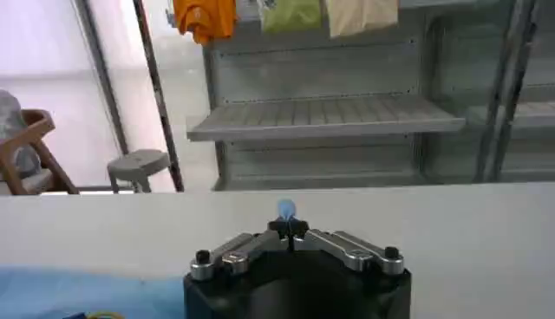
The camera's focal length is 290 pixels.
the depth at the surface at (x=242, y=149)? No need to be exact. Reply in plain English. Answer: The camera is 136 centimetres from the surface at (x=242, y=149).
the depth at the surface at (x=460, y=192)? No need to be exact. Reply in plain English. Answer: The camera is 39 centimetres from the surface at (x=460, y=192).
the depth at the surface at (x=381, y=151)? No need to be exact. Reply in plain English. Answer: The camera is 128 centimetres from the surface at (x=381, y=151).
